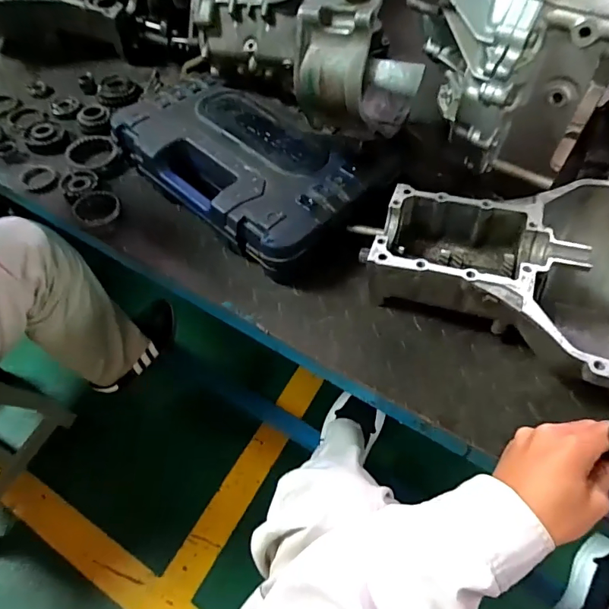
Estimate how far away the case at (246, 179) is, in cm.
63.9
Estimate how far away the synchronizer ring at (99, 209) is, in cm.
62.6
